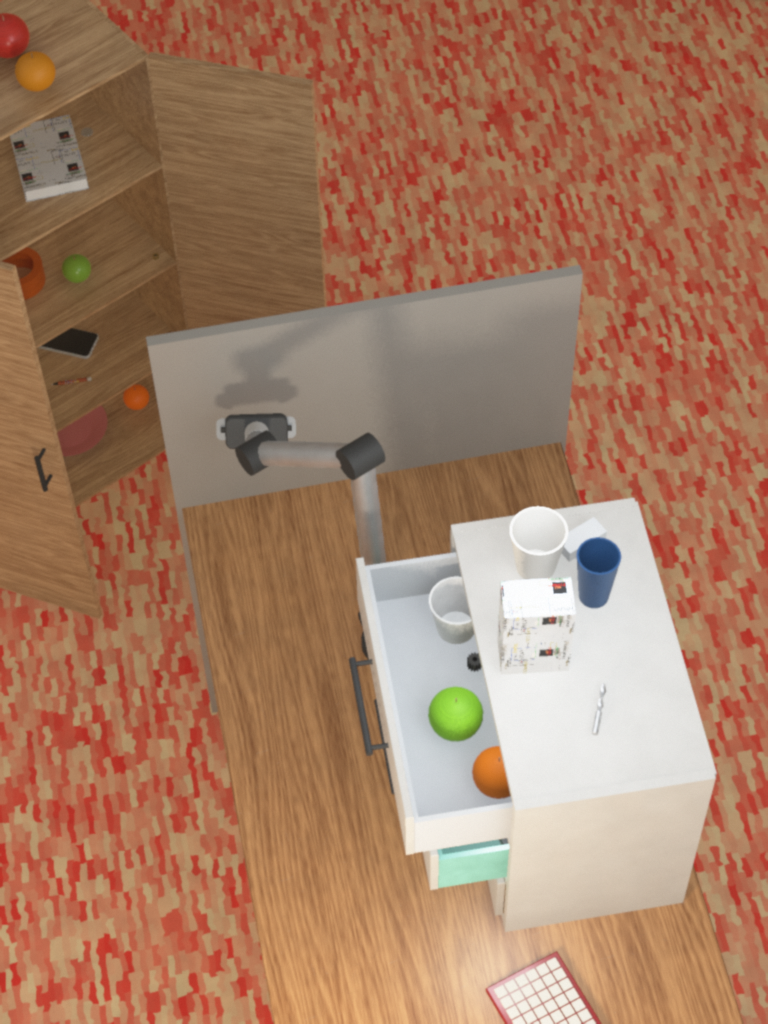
Is pixel x=527, y=1003 nearer than 4m to the camera or not? Answer yes or no.

yes

From where the camera is, is the cup located at x=537, y=542 the more distant one compared to pixel x=54, y=961? Answer yes or no.

no

I'm trying to tell which is farther from the camera, the box located at x=535, y=625 or pixel x=166, y=706.

pixel x=166, y=706

Now find how far the box located at x=535, y=625 is from pixel x=635, y=730.

0.22m

